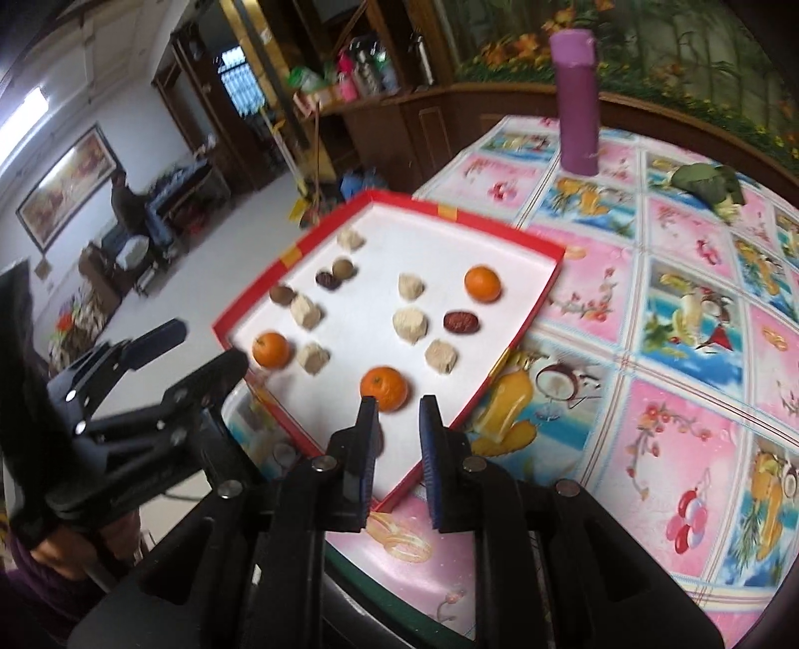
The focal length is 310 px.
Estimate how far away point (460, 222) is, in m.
0.310
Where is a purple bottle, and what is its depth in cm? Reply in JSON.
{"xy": [578, 152], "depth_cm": 32.4}
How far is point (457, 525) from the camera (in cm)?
6.3
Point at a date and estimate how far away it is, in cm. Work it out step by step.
Position in the image: (456, 321)
Edges: (443, 322), (479, 322)
Apparent span = 479 - 443 = 36 px
Physical span ≈ 2.8 cm
Depth = focal length * physical span / apparent span = 310 * 2.8 / 36 = 24.1 cm
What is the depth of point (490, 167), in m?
0.405
